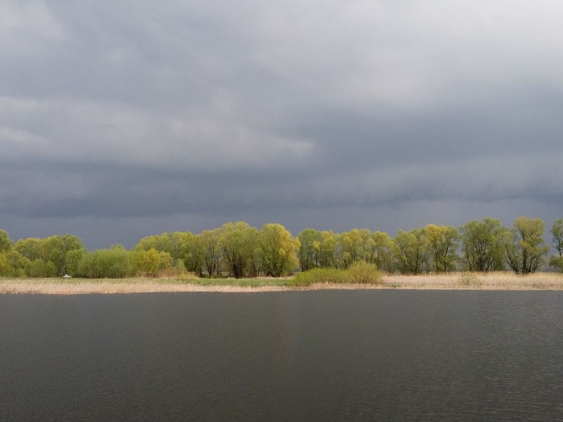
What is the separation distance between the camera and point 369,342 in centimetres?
2416

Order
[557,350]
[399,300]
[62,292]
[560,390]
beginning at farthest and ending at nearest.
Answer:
[62,292] > [399,300] > [557,350] > [560,390]

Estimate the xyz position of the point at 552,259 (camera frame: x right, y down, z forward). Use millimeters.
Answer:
(43864, 7935, 76657)

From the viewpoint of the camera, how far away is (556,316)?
32.4 metres

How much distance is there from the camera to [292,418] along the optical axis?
43.3 feet

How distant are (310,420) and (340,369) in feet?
19.3

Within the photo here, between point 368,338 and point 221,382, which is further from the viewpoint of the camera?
point 368,338

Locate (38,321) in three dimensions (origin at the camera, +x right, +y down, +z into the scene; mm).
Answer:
(-17350, 7897, 32367)

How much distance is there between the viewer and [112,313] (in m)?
36.5

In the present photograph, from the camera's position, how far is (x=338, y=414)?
44.2 feet

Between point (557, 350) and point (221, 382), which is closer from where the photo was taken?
point (221, 382)

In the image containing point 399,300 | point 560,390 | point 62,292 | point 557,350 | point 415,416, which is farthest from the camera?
point 62,292

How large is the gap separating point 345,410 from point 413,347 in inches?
388

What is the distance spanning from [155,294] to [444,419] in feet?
152

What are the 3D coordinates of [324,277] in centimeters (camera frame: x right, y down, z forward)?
(596, 923, 6440)

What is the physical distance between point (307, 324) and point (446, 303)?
54.0ft

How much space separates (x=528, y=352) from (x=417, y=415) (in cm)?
1095

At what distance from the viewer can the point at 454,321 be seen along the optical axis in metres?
30.7

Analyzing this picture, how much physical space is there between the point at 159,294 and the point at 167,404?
42.0 m

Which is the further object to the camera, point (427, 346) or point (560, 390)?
point (427, 346)

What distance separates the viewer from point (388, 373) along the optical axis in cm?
1806

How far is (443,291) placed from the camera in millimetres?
52686

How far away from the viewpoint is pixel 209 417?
13314 mm
